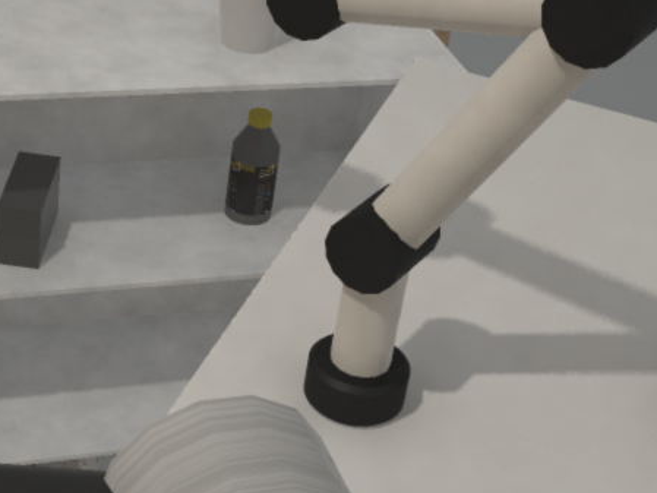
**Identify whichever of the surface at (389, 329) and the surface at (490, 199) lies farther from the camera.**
The surface at (490, 199).

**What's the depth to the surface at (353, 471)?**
Roughly 1040 millimeters.

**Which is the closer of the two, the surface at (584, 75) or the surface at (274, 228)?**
The surface at (584, 75).

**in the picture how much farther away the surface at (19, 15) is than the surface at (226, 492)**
Roughly 1432 millimeters.

